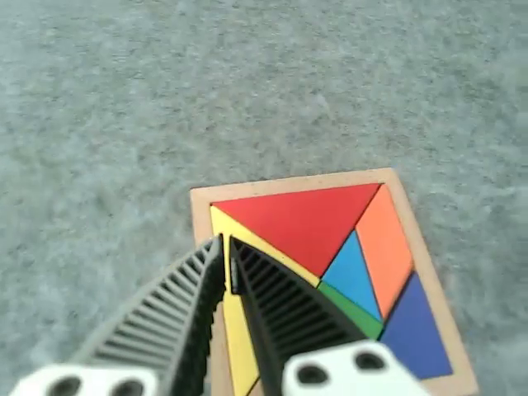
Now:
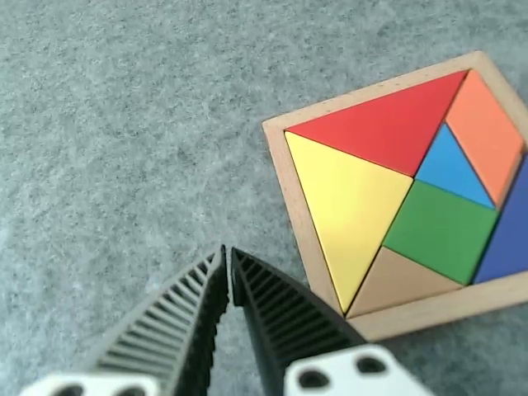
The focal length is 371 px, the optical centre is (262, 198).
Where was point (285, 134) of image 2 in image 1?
[211, 207]
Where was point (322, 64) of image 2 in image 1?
[257, 138]
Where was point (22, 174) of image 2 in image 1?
out of view
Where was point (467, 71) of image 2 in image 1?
[379, 184]
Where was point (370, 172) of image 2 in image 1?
hidden
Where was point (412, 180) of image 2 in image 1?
[318, 280]
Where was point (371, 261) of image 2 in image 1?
hidden
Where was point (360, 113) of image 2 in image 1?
[284, 202]
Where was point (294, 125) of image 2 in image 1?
[221, 201]
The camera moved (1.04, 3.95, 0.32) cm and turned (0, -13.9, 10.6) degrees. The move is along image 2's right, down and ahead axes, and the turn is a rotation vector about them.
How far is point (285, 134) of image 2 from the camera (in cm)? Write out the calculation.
Same point in image 1: (211, 207)
Lens distortion: small
With the camera's turn undone = (211, 207) rotated by (0, 13.9, -10.6) degrees = (303, 208)
Disparity in y = 208 − 134 = 74 px
Pixels from centre = 208 − 198 = 10 px
Depth = (focal length × move down − pixels from centre × move ahead) ÷ disparity = (371 × 3.95 − 10 × 0.32) ÷ 74 = (1465.45 − 3.2) ÷ 74 = 1462.25 ÷ 74 = 19.8 cm
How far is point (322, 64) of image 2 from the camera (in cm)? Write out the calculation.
Same point in image 1: (257, 138)
Lens distortion: small
With the camera's turn undone = (257, 138) rotated by (0, 13.9, -10.6) degrees = (337, 130)
Disparity in y = 130 − 64 = 66 px
Pixels from centre = 130 − 198 = -68 px
Depth = (focal length × move down − pixels from centre × move ahead) ÷ disparity = (371 × 3.95 − (-68) × 0.32) ÷ 66 = (1465.45 − (-21.76)) ÷ 66 = 1487.21 ÷ 66 = 22.5 cm
